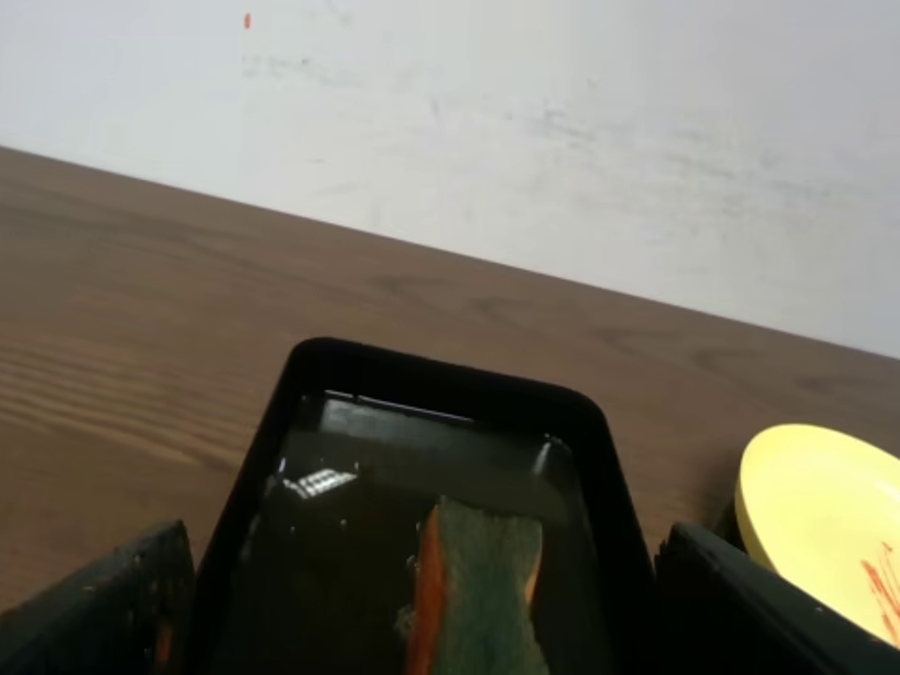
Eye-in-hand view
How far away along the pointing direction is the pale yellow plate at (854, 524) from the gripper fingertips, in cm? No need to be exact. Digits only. 20
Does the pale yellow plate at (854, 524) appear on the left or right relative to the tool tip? right
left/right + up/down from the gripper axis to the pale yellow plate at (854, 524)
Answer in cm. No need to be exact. right 25; down 18
